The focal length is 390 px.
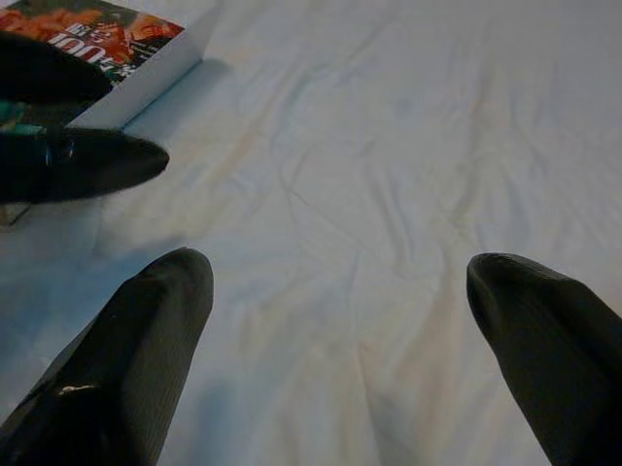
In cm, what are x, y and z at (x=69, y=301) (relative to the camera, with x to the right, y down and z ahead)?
(-12.2, 3.6, 19.8)

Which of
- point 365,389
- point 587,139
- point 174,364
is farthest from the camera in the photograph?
point 587,139

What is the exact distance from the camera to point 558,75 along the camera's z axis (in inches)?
16.56

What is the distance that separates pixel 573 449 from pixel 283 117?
0.880 feet

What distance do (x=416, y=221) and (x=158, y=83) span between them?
8.22 inches

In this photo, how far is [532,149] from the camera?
12.91 inches

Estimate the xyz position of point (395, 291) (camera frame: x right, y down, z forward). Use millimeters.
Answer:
(48, 35, 223)

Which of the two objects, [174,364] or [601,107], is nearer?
[174,364]

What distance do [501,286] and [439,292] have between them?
0.488 feet

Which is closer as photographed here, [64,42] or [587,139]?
[64,42]

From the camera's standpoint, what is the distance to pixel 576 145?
34.4 centimetres

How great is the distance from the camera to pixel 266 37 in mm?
360

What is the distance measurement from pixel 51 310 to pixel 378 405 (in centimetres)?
16.8

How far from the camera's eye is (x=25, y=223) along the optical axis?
0.22 m

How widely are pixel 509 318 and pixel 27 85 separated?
237 millimetres

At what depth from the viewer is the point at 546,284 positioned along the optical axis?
0.07 m

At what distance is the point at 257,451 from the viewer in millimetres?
178

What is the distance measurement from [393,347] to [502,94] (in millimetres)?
293

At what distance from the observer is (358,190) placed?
0.26 meters

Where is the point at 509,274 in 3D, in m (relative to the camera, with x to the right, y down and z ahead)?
(0.043, 0.009, 0.084)

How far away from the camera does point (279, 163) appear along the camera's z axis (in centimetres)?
26.7

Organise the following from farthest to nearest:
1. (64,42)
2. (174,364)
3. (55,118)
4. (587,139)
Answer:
(587,139), (64,42), (55,118), (174,364)
